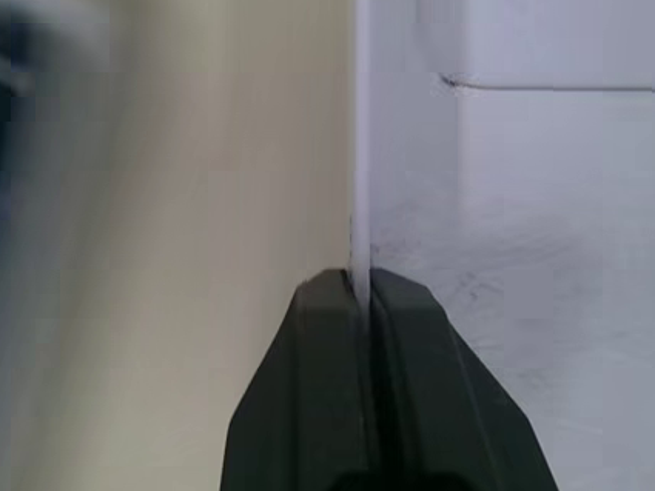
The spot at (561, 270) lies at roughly 0.11 metres from the camera.
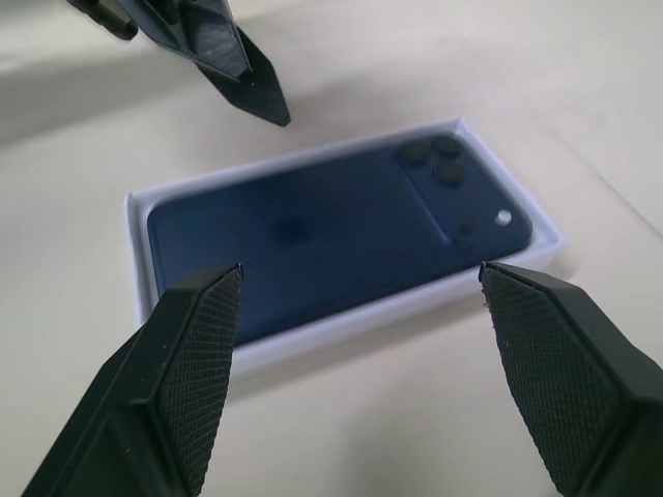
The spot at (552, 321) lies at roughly 0.07 metres from the camera.
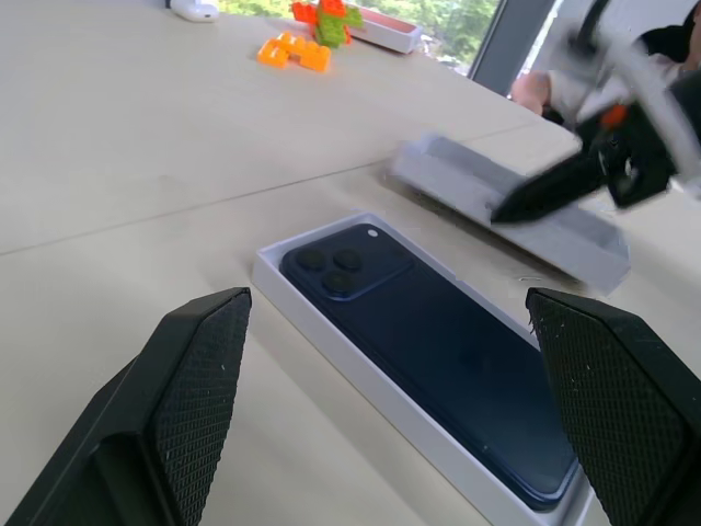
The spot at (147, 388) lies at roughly 0.06 metres from the camera.
